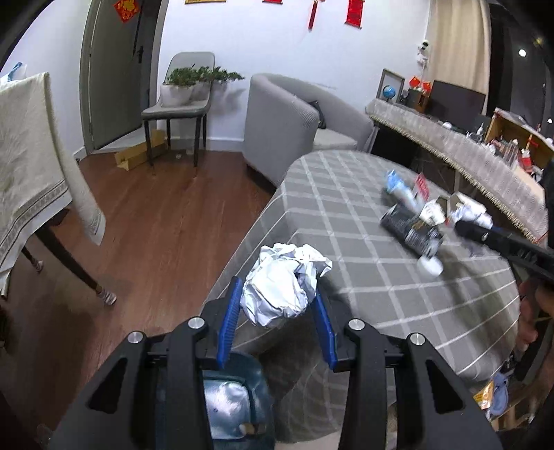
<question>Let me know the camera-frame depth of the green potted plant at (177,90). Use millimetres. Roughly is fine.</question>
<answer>970 millimetres</answer>
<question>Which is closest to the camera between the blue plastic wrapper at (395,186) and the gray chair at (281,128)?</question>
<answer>The blue plastic wrapper</answer>
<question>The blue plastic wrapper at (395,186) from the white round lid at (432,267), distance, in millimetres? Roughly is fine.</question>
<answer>120 millimetres</answer>
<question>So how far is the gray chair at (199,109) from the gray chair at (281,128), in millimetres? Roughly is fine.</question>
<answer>511 millimetres</answer>
